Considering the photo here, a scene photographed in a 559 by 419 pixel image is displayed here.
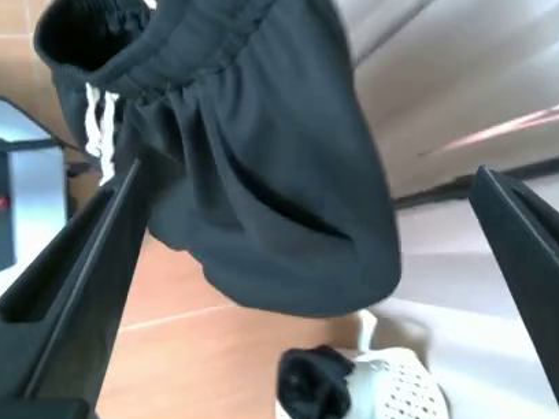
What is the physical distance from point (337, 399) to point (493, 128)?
2.134 feet

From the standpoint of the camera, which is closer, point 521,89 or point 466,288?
point 521,89

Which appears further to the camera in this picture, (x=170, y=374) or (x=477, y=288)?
(x=170, y=374)

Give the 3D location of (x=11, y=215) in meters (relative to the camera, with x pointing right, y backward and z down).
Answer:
(-0.541, -0.884, 0.012)

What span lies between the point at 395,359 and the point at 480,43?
73.2cm

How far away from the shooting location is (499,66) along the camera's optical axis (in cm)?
76.4

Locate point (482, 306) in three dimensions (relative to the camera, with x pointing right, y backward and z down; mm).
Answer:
(399, -863, 189)

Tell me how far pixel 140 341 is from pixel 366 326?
0.66m

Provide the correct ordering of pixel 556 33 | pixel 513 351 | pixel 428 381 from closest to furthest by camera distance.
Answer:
pixel 556 33 < pixel 513 351 < pixel 428 381

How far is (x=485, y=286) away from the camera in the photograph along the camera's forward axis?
873 millimetres

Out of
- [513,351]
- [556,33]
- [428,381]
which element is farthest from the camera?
[428,381]

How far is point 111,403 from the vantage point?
44.52 inches

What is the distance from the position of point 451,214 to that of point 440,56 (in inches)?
13.18

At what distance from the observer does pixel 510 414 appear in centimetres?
85.7

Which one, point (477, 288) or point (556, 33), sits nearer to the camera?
point (556, 33)

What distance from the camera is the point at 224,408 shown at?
121.8 centimetres

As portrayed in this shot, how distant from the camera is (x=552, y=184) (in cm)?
70.8

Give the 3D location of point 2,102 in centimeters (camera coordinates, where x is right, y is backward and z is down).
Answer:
(-57.9, -90.8, -22.5)

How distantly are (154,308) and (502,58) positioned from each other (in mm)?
1000

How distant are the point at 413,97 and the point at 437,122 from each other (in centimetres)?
14.5

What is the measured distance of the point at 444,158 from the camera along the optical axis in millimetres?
996

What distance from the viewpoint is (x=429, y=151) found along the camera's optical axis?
101.7cm

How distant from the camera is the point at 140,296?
3.891 feet
